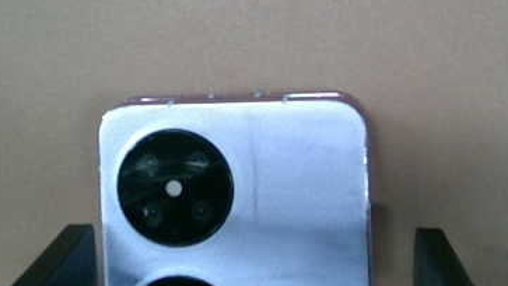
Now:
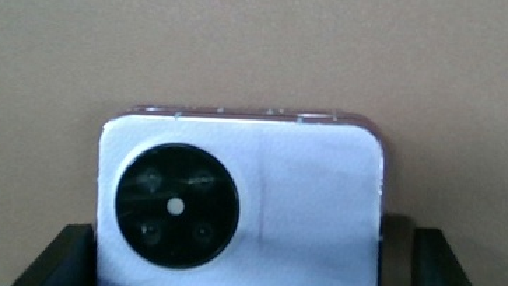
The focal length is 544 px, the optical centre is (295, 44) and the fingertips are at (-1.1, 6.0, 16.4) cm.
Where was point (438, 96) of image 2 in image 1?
[438, 82]
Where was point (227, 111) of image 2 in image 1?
[217, 96]
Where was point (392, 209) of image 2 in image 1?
[393, 190]
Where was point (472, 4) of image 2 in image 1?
out of view
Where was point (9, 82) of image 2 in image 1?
[29, 67]
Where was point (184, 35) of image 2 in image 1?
[196, 24]
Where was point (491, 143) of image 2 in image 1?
[488, 127]
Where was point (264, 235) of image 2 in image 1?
[259, 210]
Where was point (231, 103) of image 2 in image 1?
[236, 89]
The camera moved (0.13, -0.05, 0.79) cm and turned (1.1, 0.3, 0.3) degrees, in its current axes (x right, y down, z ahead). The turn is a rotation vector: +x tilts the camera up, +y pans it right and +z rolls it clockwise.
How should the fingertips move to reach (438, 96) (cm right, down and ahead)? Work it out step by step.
In image 1: (438, 82)
Lens distortion: small
Corrected for the turn = (438, 82) rotated by (-1.1, -0.3, -0.3) degrees = (435, 92)
Parallax in y = 92 − 96 = -4 px, too small to triangulate
Estimated depth ≈ 15.2 cm
Right of the camera = (x − centre x) × depth ÷ focal length = (438 − 295) × 15.2 ÷ 544 = 4.0 cm
Down from the camera = (y − centre y) × depth ÷ focal length = (96 − 44) × 15.2 ÷ 544 = 1.5 cm
From the fingertips = (right, down, depth) − fingertips = (4.0, 1.5, 15.2) − (-1.1, 6.0, 16.4) = (5.1, -4.5, -1.2) cm
Between the fingers? no
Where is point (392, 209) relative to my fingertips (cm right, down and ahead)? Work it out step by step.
In image 1: (393, 190)
Lens distortion: small
Corrected for the turn = (393, 190) rotated by (-1.1, -0.3, -0.3) degrees = (391, 201)
Parallax in y = 201 − 209 = -8 px, too small to triangulate
Estimated depth ≈ 15.2 cm
Right of the camera = (x − centre x) × depth ÷ focal length = (392 − 295) × 15.2 ÷ 544 = 2.7 cm
Down from the camera = (y − centre y) × depth ÷ focal length = (209 − 44) × 15.2 ÷ 544 = 4.6 cm
From the fingertips = (right, down, depth) − fingertips = (2.7, 4.6, 15.2) − (-1.1, 6.0, 16.4) = (3.8, -1.4, -1.2) cm
Between the fingers? maybe
